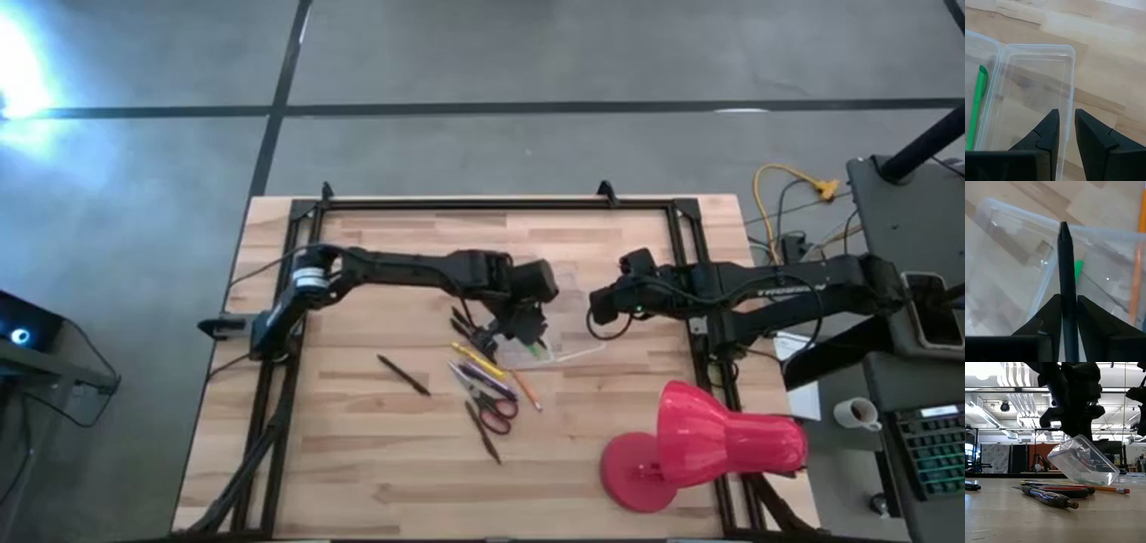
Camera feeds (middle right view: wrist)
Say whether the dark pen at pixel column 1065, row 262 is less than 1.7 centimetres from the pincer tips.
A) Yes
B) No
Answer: B
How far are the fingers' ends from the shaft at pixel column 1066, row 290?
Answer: 0.019 metres
